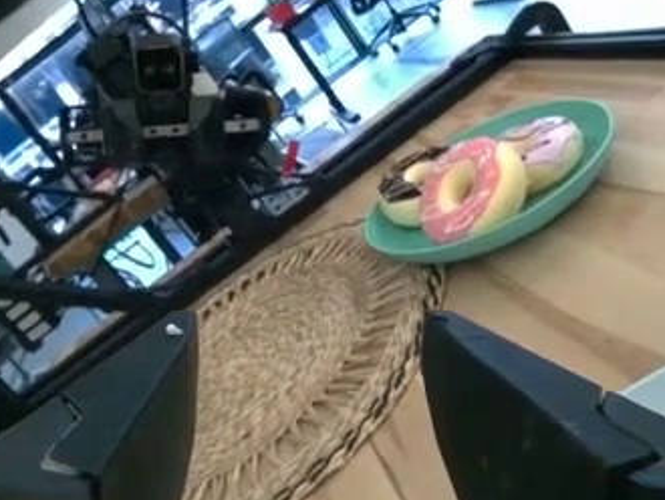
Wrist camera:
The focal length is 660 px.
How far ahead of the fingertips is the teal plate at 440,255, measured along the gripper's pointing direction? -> About 32.8 cm
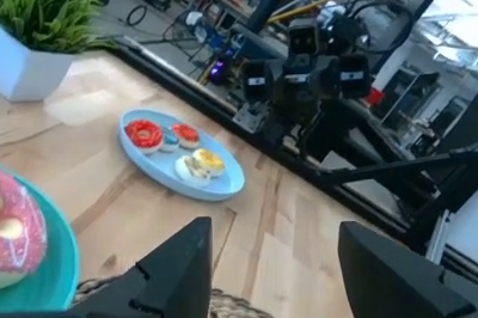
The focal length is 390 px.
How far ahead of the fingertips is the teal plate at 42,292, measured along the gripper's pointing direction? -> About 10.2 cm
